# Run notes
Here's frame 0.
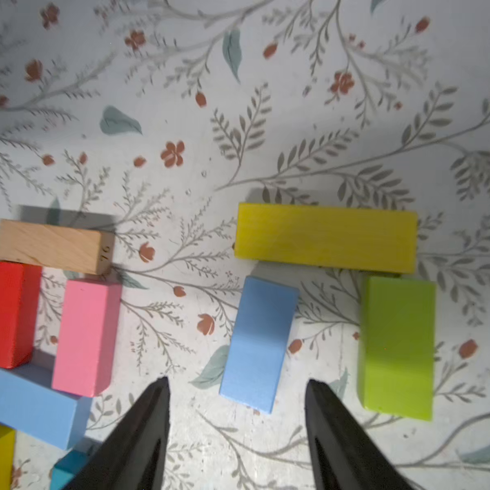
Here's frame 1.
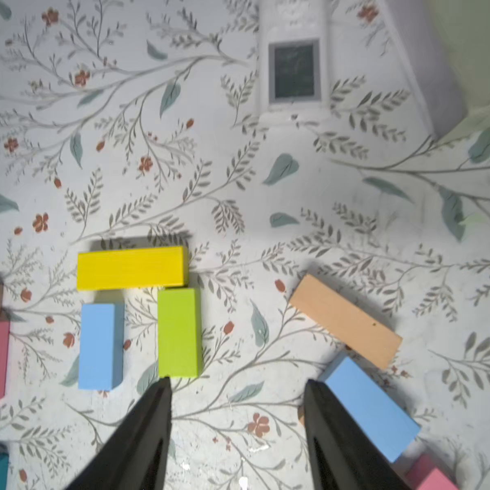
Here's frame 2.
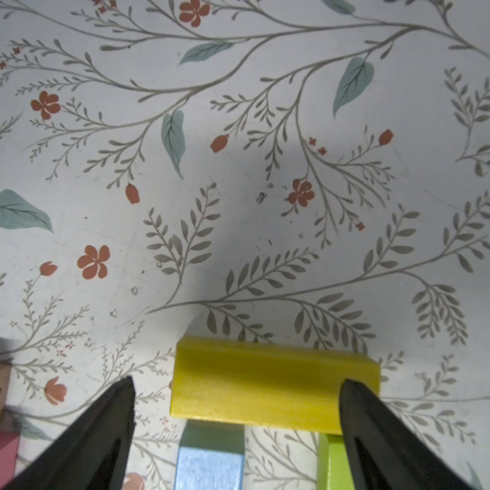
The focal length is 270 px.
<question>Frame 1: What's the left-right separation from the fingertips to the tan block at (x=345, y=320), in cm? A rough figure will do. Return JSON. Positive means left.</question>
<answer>{"left_cm": -7}</answer>
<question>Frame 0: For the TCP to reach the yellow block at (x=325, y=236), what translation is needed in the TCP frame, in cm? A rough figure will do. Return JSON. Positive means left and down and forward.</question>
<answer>{"left_cm": -4, "down_cm": -3, "forward_cm": 6}</answer>
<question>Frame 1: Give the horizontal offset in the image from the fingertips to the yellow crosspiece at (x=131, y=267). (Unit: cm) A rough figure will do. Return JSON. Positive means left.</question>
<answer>{"left_cm": 9}</answer>
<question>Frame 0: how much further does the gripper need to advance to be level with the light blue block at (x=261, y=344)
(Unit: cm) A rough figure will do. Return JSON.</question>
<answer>{"result_cm": 4}</answer>
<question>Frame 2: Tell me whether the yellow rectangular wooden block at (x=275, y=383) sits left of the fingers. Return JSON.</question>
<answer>{"result": false}</answer>
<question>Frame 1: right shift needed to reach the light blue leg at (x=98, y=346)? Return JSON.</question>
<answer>{"result": false}</answer>
